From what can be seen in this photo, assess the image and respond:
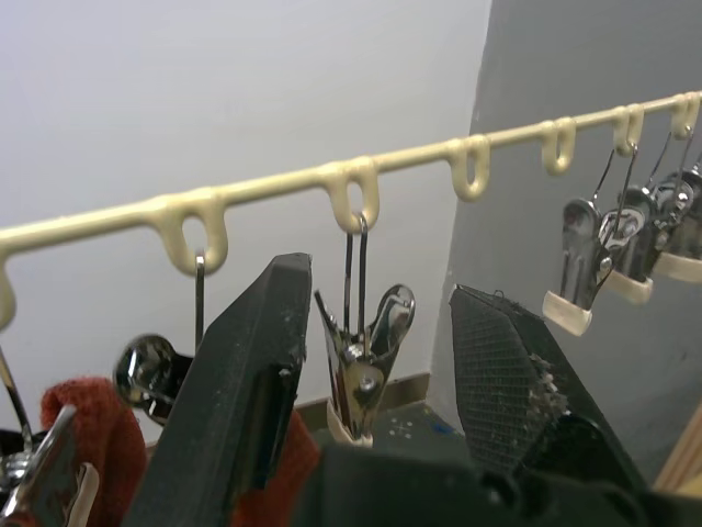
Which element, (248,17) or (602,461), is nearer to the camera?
(602,461)

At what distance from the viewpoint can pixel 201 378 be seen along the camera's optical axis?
6.5 centimetres

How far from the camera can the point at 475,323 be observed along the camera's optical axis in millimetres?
93

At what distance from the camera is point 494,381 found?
0.08m

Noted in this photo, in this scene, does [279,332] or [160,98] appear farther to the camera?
[160,98]

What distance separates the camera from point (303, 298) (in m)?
0.08

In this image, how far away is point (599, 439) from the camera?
0.204 ft

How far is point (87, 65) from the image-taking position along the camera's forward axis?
552 mm

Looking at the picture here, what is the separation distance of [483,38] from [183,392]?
88.3 cm

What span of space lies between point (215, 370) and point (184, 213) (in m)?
0.07

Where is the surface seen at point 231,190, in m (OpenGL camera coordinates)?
(-0.036, 0.022, -0.130)

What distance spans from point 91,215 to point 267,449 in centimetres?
9.3

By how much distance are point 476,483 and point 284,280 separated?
52 mm

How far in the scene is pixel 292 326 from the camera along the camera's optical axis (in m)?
0.07

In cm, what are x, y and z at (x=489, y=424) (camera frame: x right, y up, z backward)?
(2.5, -2.9, -7.7)

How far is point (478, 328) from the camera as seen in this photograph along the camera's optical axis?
0.09 m

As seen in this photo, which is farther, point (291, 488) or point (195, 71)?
point (195, 71)
